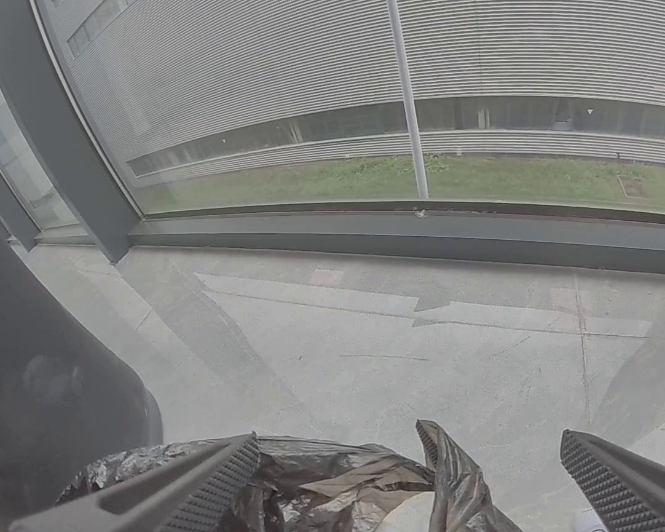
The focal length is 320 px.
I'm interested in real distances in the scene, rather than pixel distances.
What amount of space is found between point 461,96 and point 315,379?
43.9 centimetres

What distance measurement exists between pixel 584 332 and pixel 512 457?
0.611 ft

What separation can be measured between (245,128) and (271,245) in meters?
0.23

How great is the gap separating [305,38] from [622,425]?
0.66 meters

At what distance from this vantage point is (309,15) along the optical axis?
1.331 ft

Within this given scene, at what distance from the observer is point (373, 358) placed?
1.319ft

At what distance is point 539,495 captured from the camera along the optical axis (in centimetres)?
21.8

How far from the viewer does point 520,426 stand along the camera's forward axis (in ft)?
0.90

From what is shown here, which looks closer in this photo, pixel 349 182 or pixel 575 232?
pixel 575 232

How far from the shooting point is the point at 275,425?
14.91 inches

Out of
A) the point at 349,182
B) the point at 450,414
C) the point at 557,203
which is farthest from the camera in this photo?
the point at 349,182

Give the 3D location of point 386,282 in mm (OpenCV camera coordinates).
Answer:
(84, 26, 492)

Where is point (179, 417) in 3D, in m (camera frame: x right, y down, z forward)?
(-0.232, 0.215, 0.432)

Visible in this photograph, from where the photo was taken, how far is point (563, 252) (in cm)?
37.9

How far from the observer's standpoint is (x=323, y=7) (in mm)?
389

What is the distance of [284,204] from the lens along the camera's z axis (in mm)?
676

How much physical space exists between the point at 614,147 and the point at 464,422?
0.43 metres

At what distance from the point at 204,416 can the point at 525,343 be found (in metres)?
0.44

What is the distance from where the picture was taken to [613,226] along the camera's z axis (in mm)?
358

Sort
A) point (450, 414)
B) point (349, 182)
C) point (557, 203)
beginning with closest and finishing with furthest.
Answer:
point (450, 414) → point (557, 203) → point (349, 182)

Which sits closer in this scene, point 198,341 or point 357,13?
point 357,13

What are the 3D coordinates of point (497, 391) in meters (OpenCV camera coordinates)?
(0.182, 0.143, 0.310)

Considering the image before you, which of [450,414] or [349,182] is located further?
[349,182]
